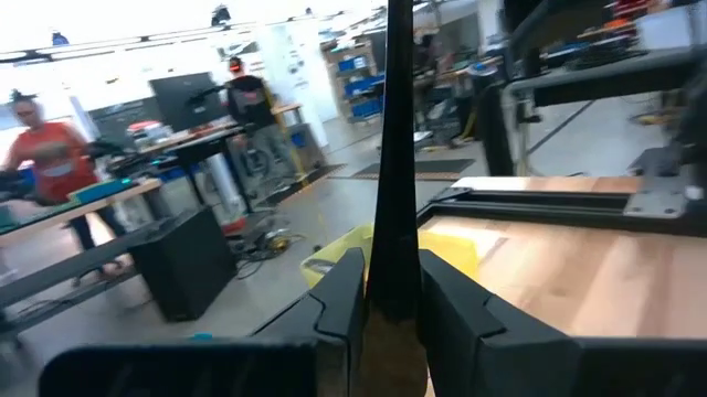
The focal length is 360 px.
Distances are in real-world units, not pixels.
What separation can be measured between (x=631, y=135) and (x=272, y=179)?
347.5 cm

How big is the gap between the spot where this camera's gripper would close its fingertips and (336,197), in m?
3.71

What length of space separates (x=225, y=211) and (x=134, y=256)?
1518 millimetres

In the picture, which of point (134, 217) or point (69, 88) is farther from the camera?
point (69, 88)

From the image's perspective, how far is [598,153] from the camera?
2.84 metres

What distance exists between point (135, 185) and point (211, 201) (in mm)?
1179

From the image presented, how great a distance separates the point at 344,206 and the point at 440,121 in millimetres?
2093

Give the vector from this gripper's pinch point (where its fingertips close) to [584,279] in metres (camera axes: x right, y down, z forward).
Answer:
(0.232, 0.063, 0.266)

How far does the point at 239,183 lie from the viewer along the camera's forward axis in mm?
3535

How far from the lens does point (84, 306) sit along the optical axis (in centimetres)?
286.5

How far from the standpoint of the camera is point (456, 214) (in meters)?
0.60

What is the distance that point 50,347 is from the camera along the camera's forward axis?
7.810 ft

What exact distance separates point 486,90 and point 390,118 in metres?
1.83

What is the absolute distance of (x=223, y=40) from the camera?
5.02m

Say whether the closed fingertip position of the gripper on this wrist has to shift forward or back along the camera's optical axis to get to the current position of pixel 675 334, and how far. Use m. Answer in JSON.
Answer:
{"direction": "forward", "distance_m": 0.178}

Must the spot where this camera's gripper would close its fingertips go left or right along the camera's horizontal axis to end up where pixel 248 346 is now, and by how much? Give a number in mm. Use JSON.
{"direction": "left", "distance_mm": 21}

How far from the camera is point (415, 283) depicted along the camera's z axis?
87 millimetres

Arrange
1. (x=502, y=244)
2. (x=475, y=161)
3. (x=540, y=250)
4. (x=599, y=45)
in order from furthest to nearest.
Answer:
(x=475, y=161) > (x=599, y=45) > (x=502, y=244) > (x=540, y=250)

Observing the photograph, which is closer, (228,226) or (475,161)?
(228,226)

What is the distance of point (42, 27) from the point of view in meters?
3.77

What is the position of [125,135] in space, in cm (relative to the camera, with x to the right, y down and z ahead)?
(-277.1, -80.0, 425.0)

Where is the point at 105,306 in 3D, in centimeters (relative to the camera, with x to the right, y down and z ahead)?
(-195.8, 81.4, 276.0)

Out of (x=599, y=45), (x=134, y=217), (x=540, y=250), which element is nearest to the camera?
(x=540, y=250)

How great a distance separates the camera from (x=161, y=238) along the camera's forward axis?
2090 millimetres

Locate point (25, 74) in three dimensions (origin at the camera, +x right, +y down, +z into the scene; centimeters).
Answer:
(-344.3, -132.8, 369.1)

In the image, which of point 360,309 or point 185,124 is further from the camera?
point 185,124

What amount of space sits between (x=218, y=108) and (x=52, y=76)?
218.3 centimetres
